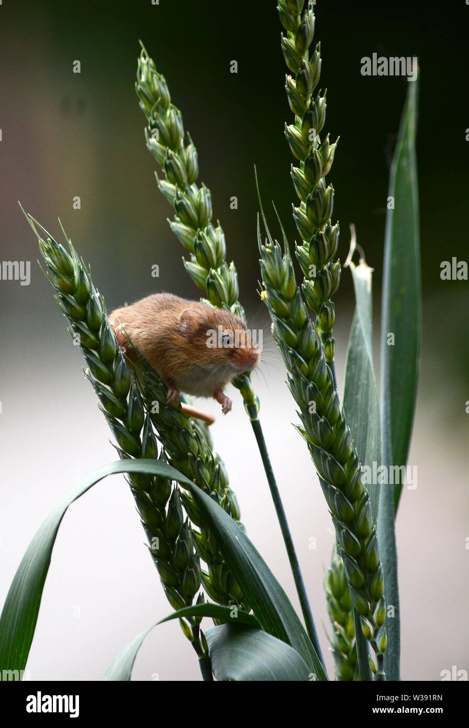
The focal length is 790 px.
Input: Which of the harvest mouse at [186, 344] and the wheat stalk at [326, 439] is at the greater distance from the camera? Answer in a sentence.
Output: Between the harvest mouse at [186, 344] and the wheat stalk at [326, 439], the object deeper in the scene is the harvest mouse.
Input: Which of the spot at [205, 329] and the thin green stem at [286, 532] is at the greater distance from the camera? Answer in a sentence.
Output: Between the spot at [205, 329] and the thin green stem at [286, 532], the object deeper in the scene is the spot at [205, 329].
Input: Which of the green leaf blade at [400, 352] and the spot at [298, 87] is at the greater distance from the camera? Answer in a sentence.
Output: Between the green leaf blade at [400, 352] and the spot at [298, 87], the object deeper in the scene is the green leaf blade at [400, 352].
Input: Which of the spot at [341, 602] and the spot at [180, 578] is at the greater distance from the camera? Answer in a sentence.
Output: Between the spot at [341, 602] and the spot at [180, 578], the object deeper in the scene is the spot at [341, 602].
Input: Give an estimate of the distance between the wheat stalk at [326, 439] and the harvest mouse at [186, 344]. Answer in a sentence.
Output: In the real scene, the wheat stalk at [326, 439] and the harvest mouse at [186, 344] are separated by 9.3 centimetres, point to point.
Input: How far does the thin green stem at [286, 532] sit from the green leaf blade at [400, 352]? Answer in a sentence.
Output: The direct distance between the green leaf blade at [400, 352] and the thin green stem at [286, 532] works out to 5.8 centimetres.
